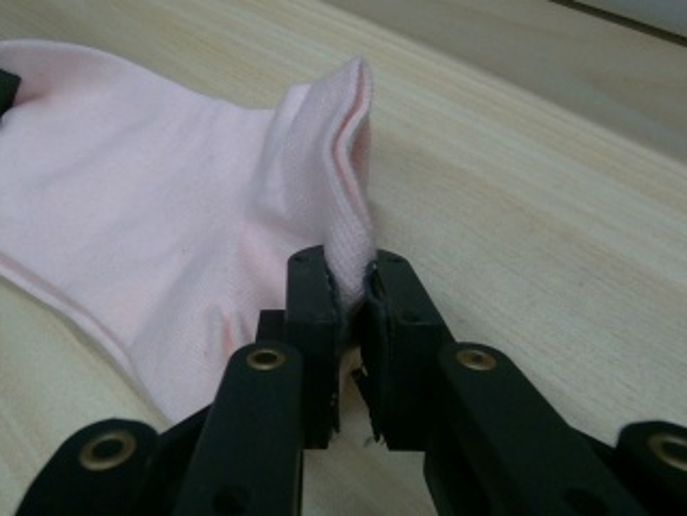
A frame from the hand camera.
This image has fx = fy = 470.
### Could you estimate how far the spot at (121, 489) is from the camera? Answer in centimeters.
5.0cm

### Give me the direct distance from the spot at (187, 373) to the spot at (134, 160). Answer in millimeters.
88mm

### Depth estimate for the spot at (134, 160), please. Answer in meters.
0.153m

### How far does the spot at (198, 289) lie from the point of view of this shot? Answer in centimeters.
11.1cm

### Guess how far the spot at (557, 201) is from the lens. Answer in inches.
5.4in

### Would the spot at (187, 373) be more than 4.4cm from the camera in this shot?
yes

